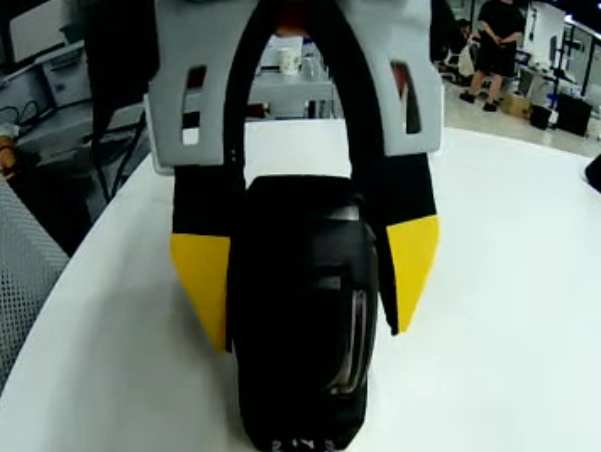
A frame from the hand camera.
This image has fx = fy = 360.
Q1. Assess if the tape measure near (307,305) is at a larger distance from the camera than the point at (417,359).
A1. No.

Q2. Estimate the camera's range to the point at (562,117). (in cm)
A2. Roughly 341.8 centimeters.

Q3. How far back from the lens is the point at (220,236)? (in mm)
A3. About 114 millimeters from the camera.

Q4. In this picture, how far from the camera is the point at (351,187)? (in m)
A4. It's 0.120 meters away.

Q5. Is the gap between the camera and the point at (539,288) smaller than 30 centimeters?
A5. Yes.

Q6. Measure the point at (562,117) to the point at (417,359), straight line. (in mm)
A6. About 4764 millimeters apart.

